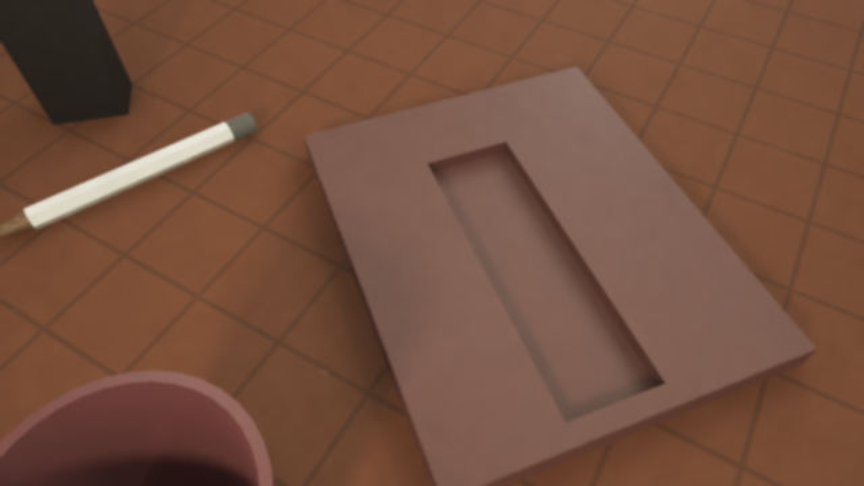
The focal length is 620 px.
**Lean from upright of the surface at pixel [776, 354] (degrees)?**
around 90 deg

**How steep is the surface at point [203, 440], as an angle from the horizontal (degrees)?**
around 82 deg

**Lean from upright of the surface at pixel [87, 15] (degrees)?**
around 1 deg

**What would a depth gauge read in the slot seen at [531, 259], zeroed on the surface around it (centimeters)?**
around 0.7 centimeters

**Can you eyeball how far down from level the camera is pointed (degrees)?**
around 53 deg

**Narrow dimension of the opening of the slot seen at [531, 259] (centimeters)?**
around 4.0 centimeters

